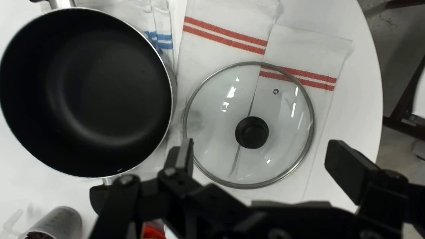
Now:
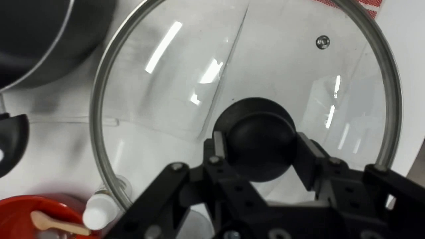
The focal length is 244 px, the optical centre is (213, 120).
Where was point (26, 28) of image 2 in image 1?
[117, 119]
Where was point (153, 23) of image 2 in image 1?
[197, 108]
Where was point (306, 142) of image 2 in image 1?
on the gripper
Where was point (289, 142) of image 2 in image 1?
moved
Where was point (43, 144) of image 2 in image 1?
hidden
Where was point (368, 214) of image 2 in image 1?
on the gripper
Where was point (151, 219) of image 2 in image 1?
on the gripper
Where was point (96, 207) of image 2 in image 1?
hidden
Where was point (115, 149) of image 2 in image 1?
hidden
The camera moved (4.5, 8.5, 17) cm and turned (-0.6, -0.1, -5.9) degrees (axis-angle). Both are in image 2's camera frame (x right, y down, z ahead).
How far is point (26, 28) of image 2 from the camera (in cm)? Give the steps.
Match in image 1: (117, 119)
Lens distortion: small
With the camera's turn undone = (117, 119) rotated by (0.6, 0.1, 5.9) degrees = (118, 107)
Parallax in x = 118 - 26 = 92 px
Pixels from centre = 118 - 213 = -95 px
Depth = (focal length * move right - pixels from centre * move ahead) / parallax = (244 * 4.5 - (-95) * 17) / 92 = (1098 - (-1615)) / 92 = 2713 / 92 = 29.5 cm
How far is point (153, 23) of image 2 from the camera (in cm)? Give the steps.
Match in image 1: (197, 108)
Lens distortion: small
With the camera's turn undone = (197, 108) rotated by (0.6, 0.1, 5.9) degrees = (199, 104)
Parallax in y = 104 - 23 = 81 px
Pixels from centre = 104 - 120 = -16 px
Depth = (focal length * move down - pixels from centre * move ahead) / parallax = (244 * 8.5 - (-16) * 17) / 81 = (2074 - (-272)) / 81 = 2346 / 81 = 29.0 cm
